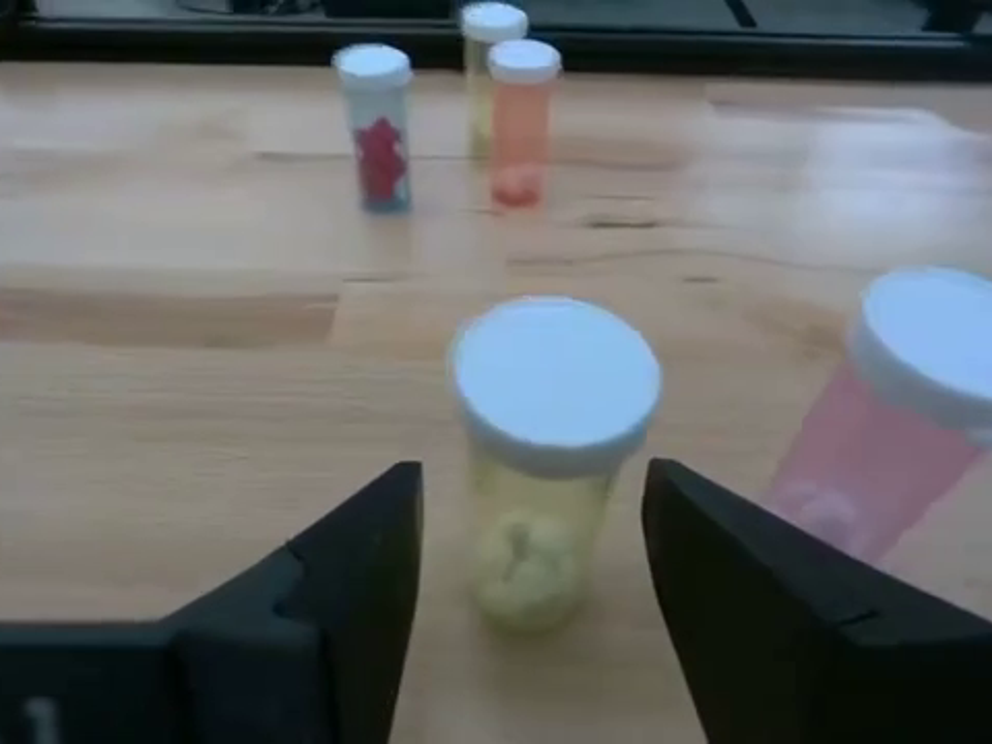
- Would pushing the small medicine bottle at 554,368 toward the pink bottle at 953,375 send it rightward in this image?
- yes
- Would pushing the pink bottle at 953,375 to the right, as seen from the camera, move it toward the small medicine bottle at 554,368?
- no
